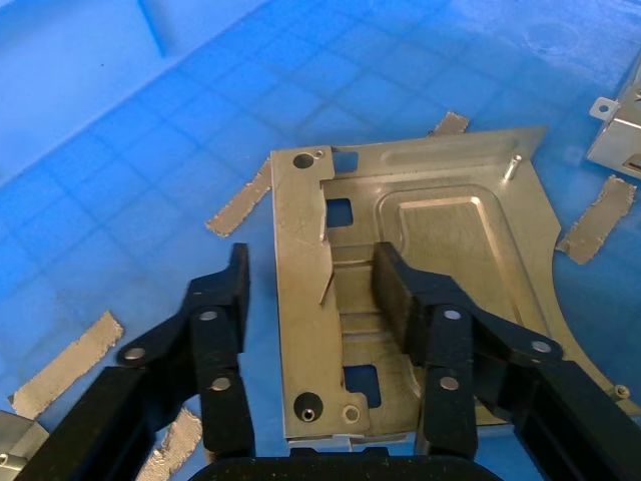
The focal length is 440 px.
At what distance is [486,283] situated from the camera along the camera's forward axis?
0.537ft

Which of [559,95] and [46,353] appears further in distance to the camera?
[559,95]

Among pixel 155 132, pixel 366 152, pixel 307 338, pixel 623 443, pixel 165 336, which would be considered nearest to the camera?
pixel 623 443

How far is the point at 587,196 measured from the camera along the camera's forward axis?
183 millimetres

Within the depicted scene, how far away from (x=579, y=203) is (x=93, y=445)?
0.610 ft

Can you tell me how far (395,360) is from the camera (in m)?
0.145

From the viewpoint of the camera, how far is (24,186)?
201mm

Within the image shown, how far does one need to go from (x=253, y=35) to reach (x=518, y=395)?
0.225m

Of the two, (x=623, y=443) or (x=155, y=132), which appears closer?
(x=623, y=443)

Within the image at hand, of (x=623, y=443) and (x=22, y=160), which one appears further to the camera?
(x=22, y=160)

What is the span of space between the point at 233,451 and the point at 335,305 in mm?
67

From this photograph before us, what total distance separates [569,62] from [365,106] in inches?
3.98

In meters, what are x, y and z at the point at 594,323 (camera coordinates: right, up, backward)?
(0.094, -0.029, -0.158)

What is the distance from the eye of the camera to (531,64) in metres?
0.221

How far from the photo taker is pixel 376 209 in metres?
0.179

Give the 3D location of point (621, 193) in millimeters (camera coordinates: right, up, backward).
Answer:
(118, 18, -183)

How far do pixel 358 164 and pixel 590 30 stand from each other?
0.150m

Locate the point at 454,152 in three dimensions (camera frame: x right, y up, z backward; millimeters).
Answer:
(54, 35, -182)

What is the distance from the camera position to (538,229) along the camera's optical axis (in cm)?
17.4

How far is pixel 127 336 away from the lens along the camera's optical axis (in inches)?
6.26

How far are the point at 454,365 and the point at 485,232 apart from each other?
0.087 meters

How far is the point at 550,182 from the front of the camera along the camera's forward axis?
18.7cm

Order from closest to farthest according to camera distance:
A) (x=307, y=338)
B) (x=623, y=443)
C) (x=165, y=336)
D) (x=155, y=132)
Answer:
(x=623, y=443) < (x=165, y=336) < (x=307, y=338) < (x=155, y=132)
